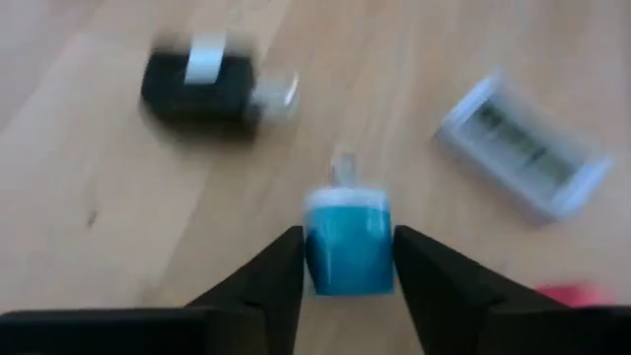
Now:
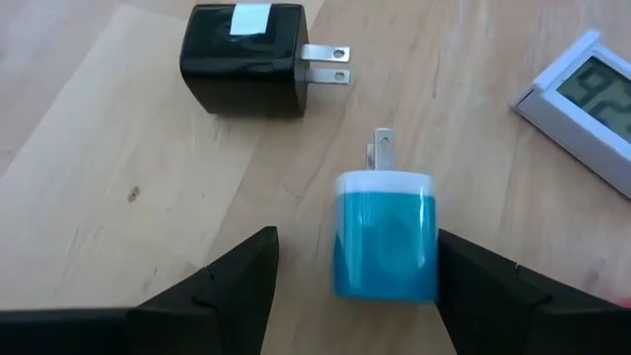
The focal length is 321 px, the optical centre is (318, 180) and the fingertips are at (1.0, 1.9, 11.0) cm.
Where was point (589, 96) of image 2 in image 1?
[486, 130]
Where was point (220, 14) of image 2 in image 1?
[175, 63]
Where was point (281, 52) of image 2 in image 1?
[234, 96]
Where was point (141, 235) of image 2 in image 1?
[100, 252]
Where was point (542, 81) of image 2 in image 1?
[453, 116]
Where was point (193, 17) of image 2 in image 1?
[150, 61]
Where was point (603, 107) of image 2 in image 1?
[498, 139]
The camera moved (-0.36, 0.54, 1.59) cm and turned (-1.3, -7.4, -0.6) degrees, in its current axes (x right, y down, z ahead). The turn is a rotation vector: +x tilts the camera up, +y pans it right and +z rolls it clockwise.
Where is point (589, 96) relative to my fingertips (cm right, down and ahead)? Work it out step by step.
Match in image 1: (486, 130)
Lens distortion: small
Corrected for the turn = (486, 130) rotated by (1.3, 7.4, 0.6) degrees = (544, 120)
Disparity in x = 544 - 589 = -45 px
Pixels from centre = 544 - 318 = 226 px
Depth = (focal length · move right - pixels from centre · move ahead) / disparity = (321 · (-0.36) - 226 · 1.59) / (-45) = (-115.56 - 359.34) / (-45) = -474.9 / (-45) = 10.6 cm
Right of the camera ≈ 9.1 cm
Down from the camera ≈ -2.8 cm
From the fingertips = (right, down, depth) - fingertips = (9.1, -2.8, 10.6) - (1.0, 1.9, 11.0) = (8.1, -4.7, -0.4) cm
If I closed now, would that point be between the fingertips? no
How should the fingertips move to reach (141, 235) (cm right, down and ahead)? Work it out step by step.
Match in image 1: (100, 252)
Lens distortion: small, but the shift is too small to rely on once the turn is undone
Depth ≈ 11.3 cm
Right of the camera = (x - centre x) · depth / focal length = (141 - 318) · 11.3 / 321 = -6.2 cm
Down from the camera = (y - centre y) · depth / focal length = (235 - 180) · 11.3 / 321 = 1.9 cm
From the fingertips = (right, down, depth) - fingertips = (-6.2, 1.9, 11.3) - (1.0, 1.9, 11.0) = (-7.2, 0.0, 0.3) cm
If I closed now, would that point be between the fingertips? no
